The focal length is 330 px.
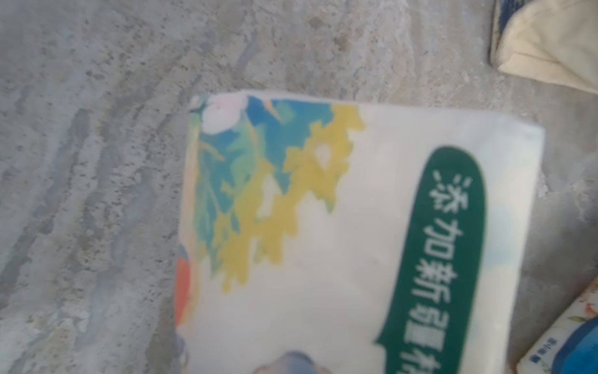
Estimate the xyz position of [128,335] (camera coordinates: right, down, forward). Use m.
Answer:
(-0.065, 0.054, 0.131)

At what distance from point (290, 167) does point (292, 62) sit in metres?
0.092

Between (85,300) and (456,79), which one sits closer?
(85,300)

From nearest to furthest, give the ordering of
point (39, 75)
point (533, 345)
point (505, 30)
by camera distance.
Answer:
point (39, 75) < point (505, 30) < point (533, 345)

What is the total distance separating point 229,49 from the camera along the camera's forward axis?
13.2cm

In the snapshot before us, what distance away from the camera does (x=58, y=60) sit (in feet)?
0.395

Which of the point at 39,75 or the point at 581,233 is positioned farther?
the point at 581,233

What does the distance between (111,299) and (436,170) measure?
0.127 m

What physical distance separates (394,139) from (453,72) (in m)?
0.125

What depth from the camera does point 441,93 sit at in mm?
155

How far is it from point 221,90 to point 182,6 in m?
0.032

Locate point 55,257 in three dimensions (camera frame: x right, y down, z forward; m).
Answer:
(-0.086, 0.024, 0.124)

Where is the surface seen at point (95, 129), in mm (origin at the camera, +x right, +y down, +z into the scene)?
(-73, -19, 124)

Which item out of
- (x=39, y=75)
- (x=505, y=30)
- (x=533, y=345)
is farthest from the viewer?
(x=533, y=345)

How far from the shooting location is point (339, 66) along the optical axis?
0.143 meters

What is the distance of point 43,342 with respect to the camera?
0.411 feet

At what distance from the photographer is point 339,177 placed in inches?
2.24

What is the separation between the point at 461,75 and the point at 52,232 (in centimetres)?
18.5

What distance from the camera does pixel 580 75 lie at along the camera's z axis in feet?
0.512

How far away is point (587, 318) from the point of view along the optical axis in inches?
6.57

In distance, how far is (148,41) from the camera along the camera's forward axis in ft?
0.413

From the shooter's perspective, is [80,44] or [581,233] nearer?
[80,44]

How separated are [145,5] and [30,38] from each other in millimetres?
38
